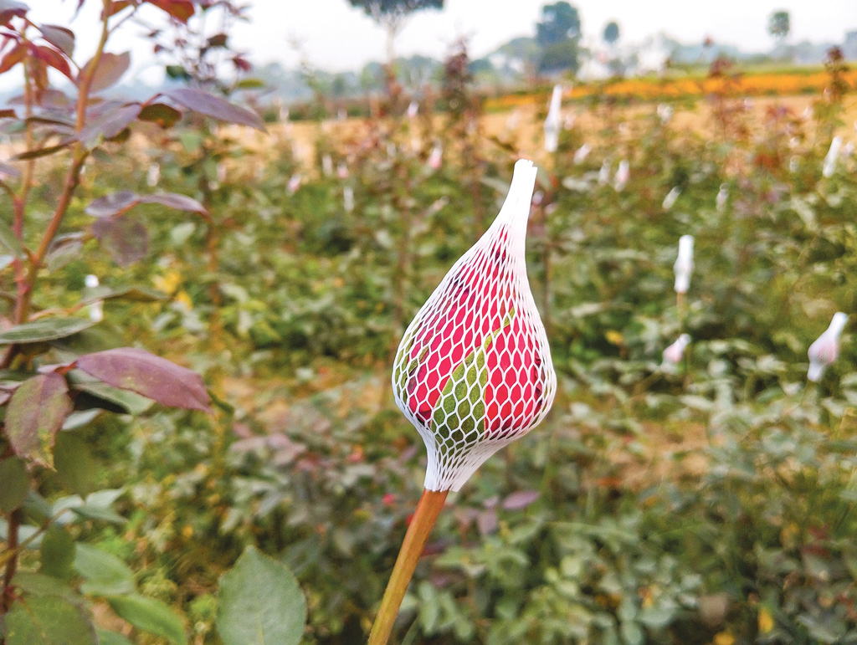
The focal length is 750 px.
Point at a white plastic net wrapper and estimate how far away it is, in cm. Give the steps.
Pixel: (477, 352)
Opposite edges: (447, 488), (521, 162)
Size in pixels = √((521 - 447)² + (488 - 162)²) = 334 px
Physical size ≈ 8.7 cm
Depth = focal length × physical size / size in pixels = 750 × 8.7 / 334 = 19.5 cm
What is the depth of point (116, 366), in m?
0.26
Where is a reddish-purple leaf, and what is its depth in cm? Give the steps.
Pixel: (147, 376)
Opposite edges: (82, 355), (209, 398)
Size in pixels = √((209 - 82)² + (398 - 355)²) = 134 px
Physical size ≈ 4.7 cm
Depth = focal length × physical size / size in pixels = 750 × 4.7 / 134 = 26.3 cm
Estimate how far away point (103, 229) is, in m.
0.34
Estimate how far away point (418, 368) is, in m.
0.20
